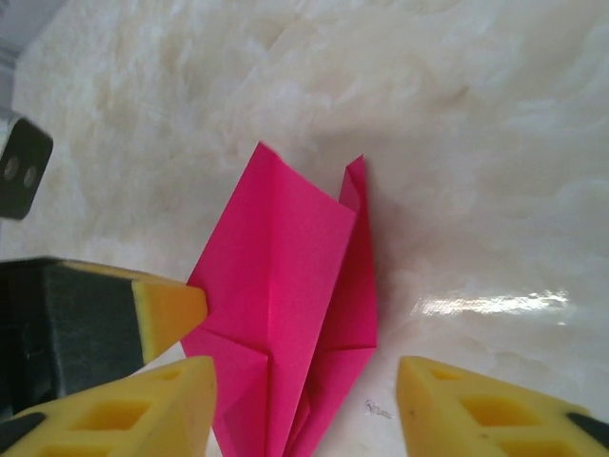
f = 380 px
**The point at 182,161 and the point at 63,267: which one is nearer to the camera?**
The point at 63,267.

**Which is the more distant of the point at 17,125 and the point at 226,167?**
The point at 226,167.

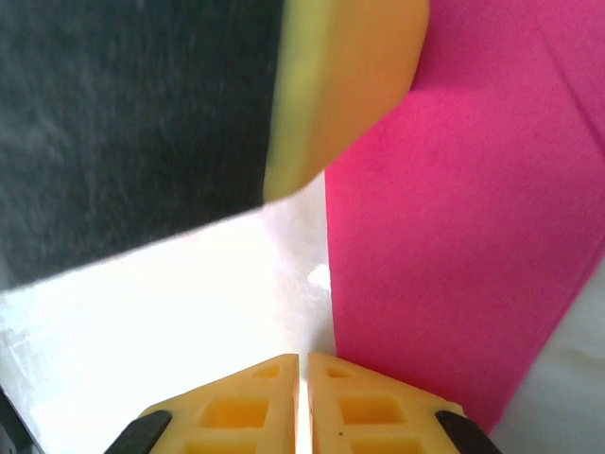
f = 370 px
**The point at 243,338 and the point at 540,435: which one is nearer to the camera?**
The point at 540,435.

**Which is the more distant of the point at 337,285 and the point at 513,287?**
The point at 337,285.

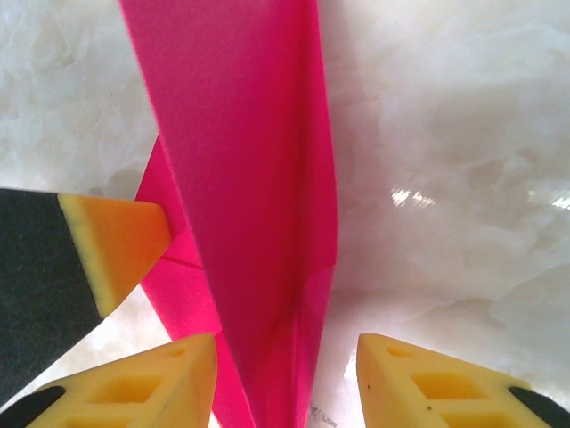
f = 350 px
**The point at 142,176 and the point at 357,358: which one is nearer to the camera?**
The point at 357,358.

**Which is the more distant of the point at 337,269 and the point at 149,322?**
The point at 149,322.

